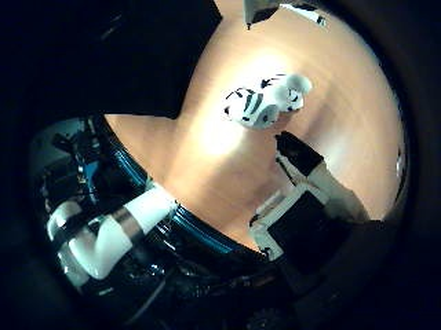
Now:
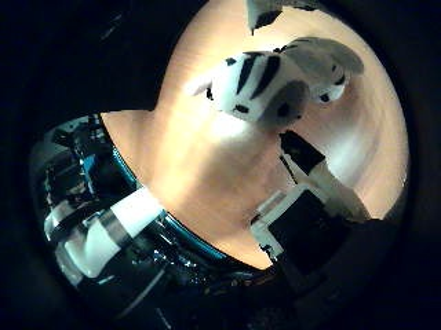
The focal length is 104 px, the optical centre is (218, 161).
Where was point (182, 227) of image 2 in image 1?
[191, 224]
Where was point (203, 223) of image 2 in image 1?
[214, 211]
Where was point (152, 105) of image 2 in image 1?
[174, 114]
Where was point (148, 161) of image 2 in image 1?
[165, 161]
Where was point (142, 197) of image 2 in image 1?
[155, 196]
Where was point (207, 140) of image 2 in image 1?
[221, 141]
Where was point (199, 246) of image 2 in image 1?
[205, 244]
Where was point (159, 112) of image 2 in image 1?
[181, 120]
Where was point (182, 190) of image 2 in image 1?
[198, 182]
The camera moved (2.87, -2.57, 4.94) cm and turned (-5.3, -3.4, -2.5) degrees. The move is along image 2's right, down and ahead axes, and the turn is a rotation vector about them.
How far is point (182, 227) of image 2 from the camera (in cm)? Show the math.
Match in image 1: (191, 224)
Lens distortion: too large to triangulate
Estimated depth ~ 27.9 cm
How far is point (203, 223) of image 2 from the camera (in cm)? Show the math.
Match in image 1: (214, 211)
Lens distortion: too large to triangulate
Estimated depth ~ 16.9 cm
